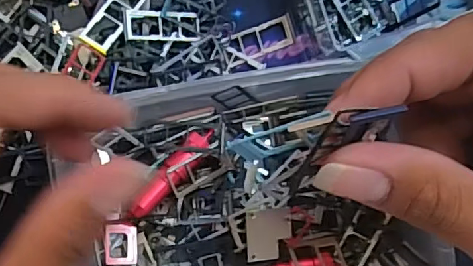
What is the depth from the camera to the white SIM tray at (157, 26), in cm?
25.3
